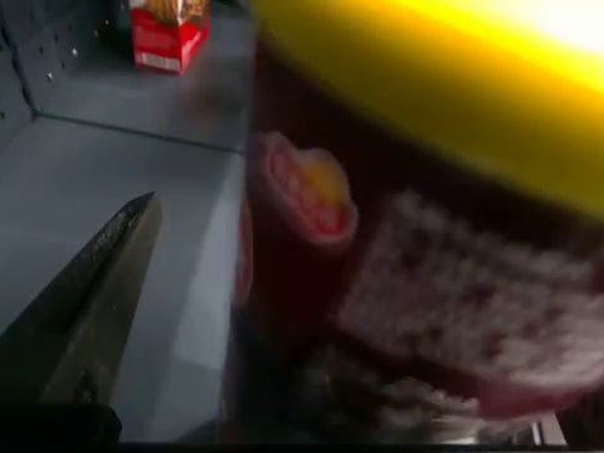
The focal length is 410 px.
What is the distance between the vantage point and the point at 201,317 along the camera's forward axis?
0.755 feet

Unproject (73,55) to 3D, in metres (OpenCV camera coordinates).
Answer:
(-0.201, -0.150, 0.354)

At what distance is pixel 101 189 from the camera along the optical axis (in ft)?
0.891

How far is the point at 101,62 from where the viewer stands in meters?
0.371

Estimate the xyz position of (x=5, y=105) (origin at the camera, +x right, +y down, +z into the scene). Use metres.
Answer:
(-0.214, -0.088, 0.288)

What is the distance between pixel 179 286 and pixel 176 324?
0.024 m

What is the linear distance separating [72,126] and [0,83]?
0.170 feet

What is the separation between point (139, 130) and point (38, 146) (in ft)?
0.236

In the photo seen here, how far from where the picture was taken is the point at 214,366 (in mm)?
213

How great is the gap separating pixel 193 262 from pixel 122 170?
0.094 m

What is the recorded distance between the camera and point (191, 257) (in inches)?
10.01

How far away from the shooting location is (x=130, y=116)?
331mm

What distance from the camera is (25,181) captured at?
0.852 ft

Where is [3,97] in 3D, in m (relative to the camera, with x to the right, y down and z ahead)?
(-0.214, -0.092, 0.285)

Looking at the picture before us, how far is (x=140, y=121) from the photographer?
330mm

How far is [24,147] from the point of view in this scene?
28.0 cm

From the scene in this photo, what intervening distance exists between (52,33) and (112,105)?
0.241 feet
